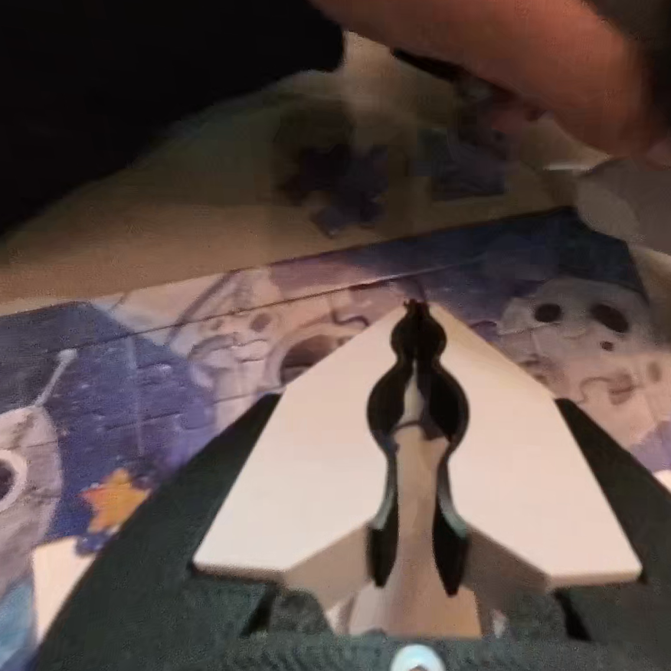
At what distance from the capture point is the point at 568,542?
0.062m

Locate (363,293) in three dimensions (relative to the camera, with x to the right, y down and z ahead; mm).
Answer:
(11, -14, 161)

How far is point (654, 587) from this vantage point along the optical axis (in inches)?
2.15

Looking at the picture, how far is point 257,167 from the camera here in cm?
17.8

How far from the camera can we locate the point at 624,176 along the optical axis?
0.121m

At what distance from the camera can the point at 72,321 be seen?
0.168 meters

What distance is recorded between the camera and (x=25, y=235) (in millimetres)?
176

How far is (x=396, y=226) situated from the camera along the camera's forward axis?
16.7cm

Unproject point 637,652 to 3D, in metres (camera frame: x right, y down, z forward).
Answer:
(0.035, 0.037, 0.049)

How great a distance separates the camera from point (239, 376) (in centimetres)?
15.7

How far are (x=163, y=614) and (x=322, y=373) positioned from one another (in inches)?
2.01

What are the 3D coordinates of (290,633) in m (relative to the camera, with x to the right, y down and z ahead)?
(-0.005, 0.035, 0.057)

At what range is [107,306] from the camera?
16.8 centimetres
